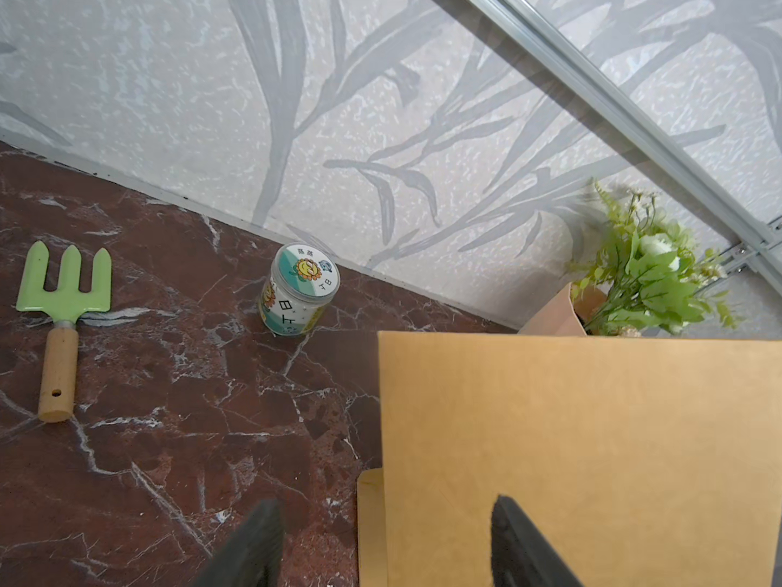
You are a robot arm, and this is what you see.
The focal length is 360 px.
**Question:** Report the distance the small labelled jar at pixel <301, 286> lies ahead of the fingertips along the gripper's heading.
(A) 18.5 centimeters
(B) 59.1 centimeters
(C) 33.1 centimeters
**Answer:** C

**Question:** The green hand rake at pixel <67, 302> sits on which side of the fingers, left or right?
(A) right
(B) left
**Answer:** B

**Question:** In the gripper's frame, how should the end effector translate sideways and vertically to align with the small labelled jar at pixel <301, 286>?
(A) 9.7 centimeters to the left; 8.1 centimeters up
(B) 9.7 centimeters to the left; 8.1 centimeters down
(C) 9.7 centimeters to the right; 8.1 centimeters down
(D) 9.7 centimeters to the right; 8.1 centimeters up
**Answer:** B

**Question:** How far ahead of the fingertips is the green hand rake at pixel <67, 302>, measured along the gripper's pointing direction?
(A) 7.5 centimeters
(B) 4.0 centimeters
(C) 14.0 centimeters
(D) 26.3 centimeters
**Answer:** D

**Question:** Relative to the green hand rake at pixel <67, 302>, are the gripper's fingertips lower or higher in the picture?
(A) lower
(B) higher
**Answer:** A

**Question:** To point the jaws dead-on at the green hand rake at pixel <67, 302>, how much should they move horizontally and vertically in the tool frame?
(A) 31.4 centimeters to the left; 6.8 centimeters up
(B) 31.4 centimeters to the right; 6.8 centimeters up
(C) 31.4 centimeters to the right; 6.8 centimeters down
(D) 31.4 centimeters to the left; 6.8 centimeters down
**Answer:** D

